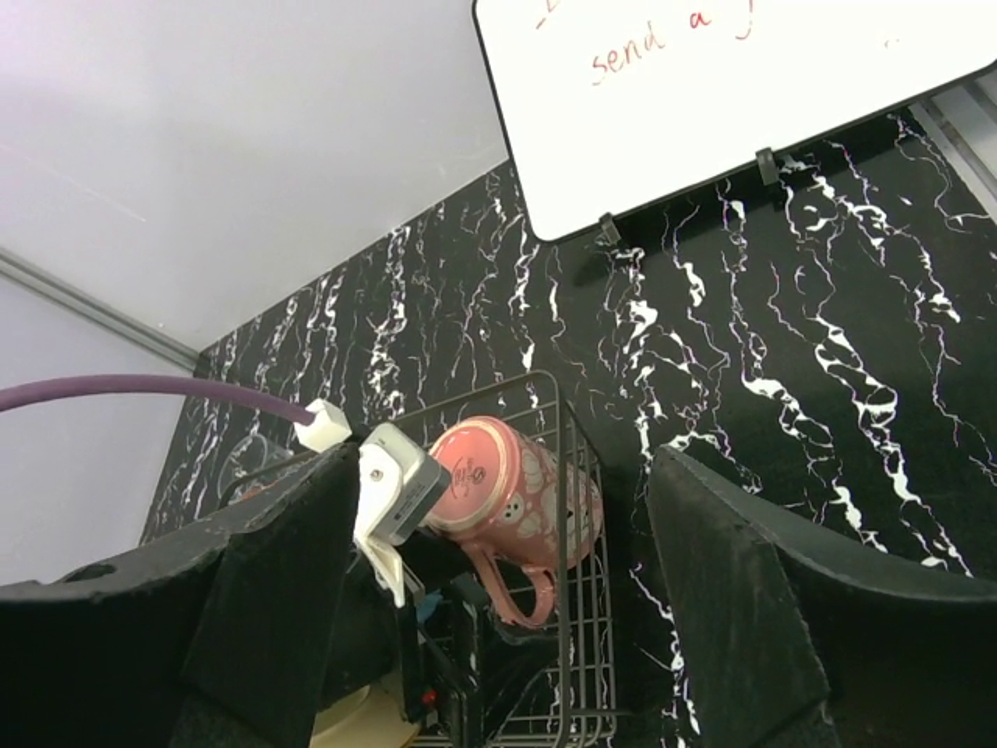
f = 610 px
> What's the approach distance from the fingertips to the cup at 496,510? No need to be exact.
101 mm along the approach axis.
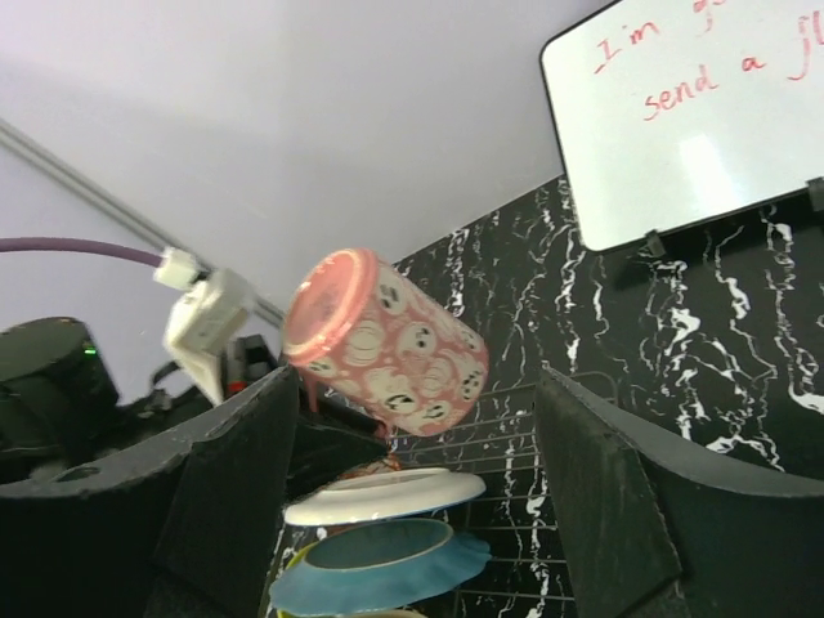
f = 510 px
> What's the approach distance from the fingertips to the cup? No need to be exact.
98 mm along the approach axis.
